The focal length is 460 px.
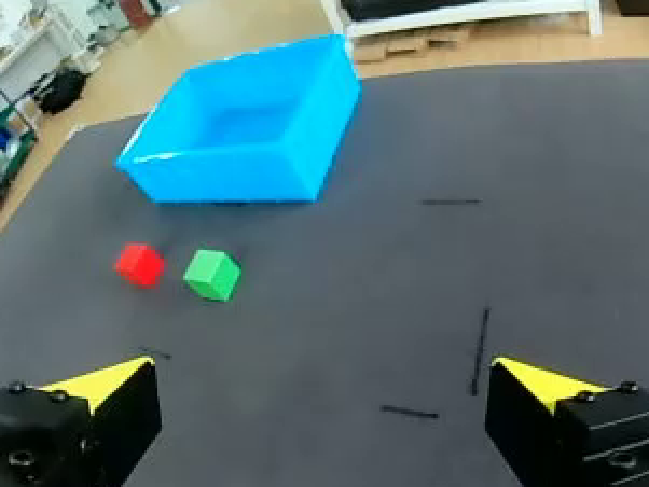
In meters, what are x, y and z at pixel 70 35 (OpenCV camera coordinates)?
(-2.593, -2.039, 3.737)

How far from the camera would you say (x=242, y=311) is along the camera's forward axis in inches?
14.24

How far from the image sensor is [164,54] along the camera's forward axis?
3013 millimetres

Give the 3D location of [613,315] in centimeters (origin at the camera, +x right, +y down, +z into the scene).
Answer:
(17.6, 4.8, 23.8)

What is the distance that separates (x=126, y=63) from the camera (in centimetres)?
334.6

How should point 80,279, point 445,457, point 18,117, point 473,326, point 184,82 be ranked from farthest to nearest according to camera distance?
point 18,117
point 184,82
point 80,279
point 473,326
point 445,457

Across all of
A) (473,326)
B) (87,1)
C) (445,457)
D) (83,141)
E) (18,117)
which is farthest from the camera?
(87,1)

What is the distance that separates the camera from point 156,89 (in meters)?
2.65

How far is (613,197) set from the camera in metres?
0.28

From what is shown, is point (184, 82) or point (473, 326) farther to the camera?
point (184, 82)

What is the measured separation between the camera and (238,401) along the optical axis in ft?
1.02

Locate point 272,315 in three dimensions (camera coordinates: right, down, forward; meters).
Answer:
(-0.040, 0.056, 0.347)

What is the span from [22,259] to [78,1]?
4.56 meters

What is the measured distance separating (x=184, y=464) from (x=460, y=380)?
0.20 meters

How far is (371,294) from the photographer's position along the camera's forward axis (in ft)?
1.06

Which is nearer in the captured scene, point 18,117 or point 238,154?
point 238,154

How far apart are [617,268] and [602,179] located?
0.258 ft

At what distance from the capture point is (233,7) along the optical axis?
3.06m

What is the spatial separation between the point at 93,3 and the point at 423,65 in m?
3.87

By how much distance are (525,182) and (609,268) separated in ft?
0.33

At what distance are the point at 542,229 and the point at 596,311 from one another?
0.07 metres

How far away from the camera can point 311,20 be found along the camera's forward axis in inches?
92.54

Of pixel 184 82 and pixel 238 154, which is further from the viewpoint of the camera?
pixel 184 82
